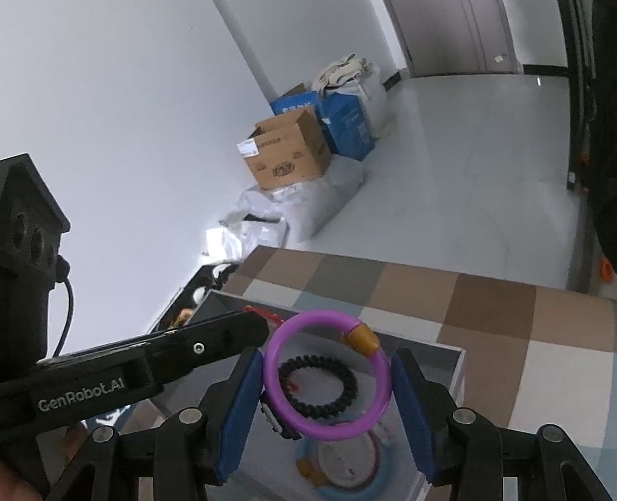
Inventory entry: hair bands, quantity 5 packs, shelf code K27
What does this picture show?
It shows a gripper holding a ring-shaped object over an open box of small items in a room with packages on the floor.
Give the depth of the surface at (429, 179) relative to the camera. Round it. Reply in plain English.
Relative to the camera, the surface at (429, 179) sits at a depth of 102 centimeters.
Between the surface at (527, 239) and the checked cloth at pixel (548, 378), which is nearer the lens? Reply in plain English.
Between the checked cloth at pixel (548, 378) and the surface at (527, 239), the one that comes first in depth is the checked cloth at pixel (548, 378).
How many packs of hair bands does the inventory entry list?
The entry lists 5 packs.
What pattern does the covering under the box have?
It has a check pattern of brown, white and grey-blue squares.
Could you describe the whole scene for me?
A gripper with dark blue fingertips holds a purple ring above an open grey box that has a black coiled band and other small items in it. The box sits on a surface with a checked covering. Behind it, cardboard boxes and plastic bags are piled on a pale floor against a white wall.
